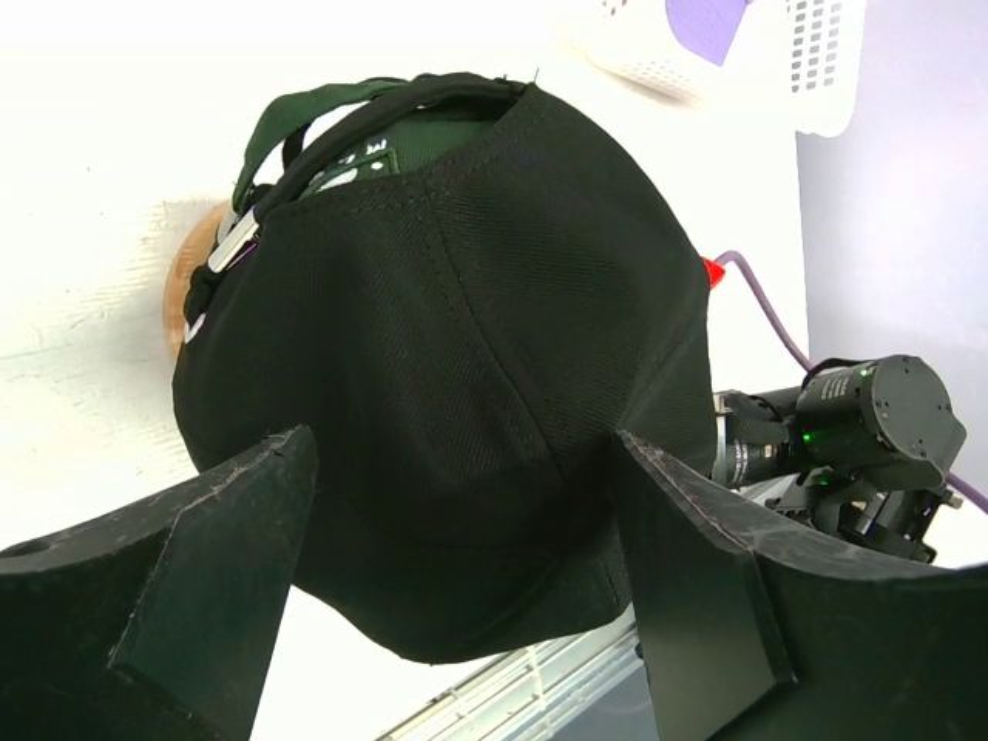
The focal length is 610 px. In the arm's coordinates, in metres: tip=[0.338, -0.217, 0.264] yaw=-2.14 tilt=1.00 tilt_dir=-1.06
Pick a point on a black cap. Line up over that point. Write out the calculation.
Black cap: pixel (485, 307)
Spot straight below the gripper: (460, 444)
Offset right in the image ≈ 0.006 m
Offset up in the image ≈ 0.033 m
Image right, in the arm's axes = (cos(yaw), sin(yaw)) = (cos(-2.14), sin(-2.14)) = (-0.539, -0.842)
Image up, in the arm's axes = (-sin(yaw), cos(yaw)) = (0.842, -0.539)
Move = offset right × image right + offset up × image up = 0.006 × (-0.539, -0.842) + 0.033 × (0.842, -0.539) = (0.025, -0.023) m
Target = tip + move = (0.338, -0.217) + (0.025, -0.023) = (0.363, -0.240) m
Distance to move = √(0.025² + (-0.023)²) = 0.034 m
Already lined up (within 0.02 m)? 0.034 ≥ 0.02, so no
